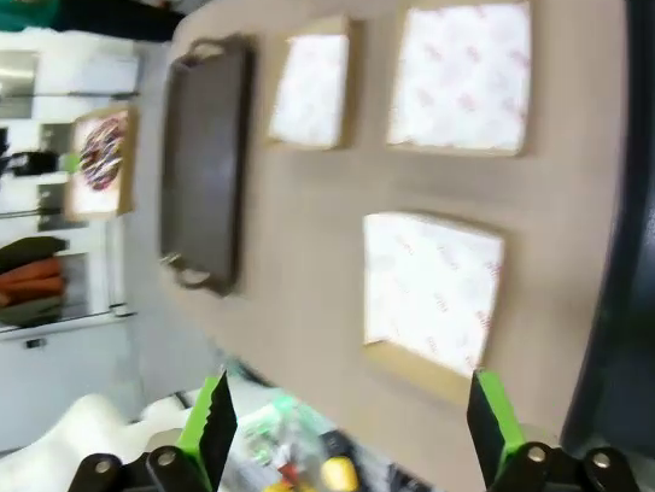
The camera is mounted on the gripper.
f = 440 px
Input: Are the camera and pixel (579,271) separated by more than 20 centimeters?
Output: yes
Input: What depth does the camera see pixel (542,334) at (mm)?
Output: about 315 millimeters
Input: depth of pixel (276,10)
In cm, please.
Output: about 54.4 centimeters
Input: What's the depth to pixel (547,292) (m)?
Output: about 0.311 meters
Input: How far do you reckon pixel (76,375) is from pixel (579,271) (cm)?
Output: about 434.9 centimeters
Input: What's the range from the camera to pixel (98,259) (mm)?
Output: about 3688 millimeters
